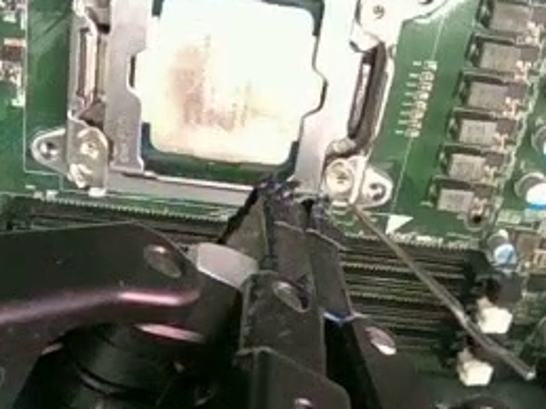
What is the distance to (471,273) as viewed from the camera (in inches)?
9.95

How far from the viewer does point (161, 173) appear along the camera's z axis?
0.233m

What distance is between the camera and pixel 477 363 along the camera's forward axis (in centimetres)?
25.6

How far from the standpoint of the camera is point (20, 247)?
97 mm

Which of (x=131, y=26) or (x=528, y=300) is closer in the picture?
(x=131, y=26)

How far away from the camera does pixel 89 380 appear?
0.104m

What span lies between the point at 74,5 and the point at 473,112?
10.9 cm

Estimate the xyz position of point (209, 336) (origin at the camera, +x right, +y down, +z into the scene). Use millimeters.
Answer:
(-9, 18, 112)

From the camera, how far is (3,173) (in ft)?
0.775

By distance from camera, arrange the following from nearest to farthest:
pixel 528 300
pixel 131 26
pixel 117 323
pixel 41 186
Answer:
pixel 117 323 → pixel 131 26 → pixel 41 186 → pixel 528 300

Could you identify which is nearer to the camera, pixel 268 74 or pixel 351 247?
pixel 268 74

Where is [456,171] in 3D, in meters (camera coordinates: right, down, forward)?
(0.051, -0.009, 0.237)

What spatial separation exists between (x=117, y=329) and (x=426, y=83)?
0.493 ft

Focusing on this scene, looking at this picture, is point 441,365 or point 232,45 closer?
point 232,45

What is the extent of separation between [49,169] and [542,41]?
138 mm

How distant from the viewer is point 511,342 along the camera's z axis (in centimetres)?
27.3

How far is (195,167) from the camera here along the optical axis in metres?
0.235

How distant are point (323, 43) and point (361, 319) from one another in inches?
4.15

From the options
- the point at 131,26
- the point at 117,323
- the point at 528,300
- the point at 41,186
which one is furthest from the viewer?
the point at 528,300

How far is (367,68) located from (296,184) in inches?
1.44

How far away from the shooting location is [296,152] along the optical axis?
0.232 m

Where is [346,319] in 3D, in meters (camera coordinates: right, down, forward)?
(0.011, 0.018, 0.128)
